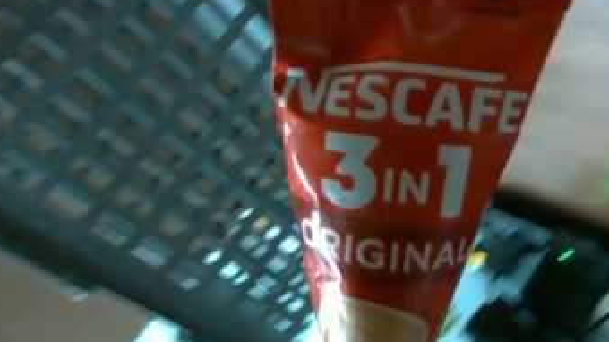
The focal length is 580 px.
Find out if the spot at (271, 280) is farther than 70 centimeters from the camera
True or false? false
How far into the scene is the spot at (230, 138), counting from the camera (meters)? 0.456 meters
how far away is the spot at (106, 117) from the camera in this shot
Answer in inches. 15.7 inches
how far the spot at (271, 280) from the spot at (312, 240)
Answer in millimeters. 445 millimeters
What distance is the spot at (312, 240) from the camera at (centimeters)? 7.2 centimeters
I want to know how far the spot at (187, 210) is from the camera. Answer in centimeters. 44.6 centimeters
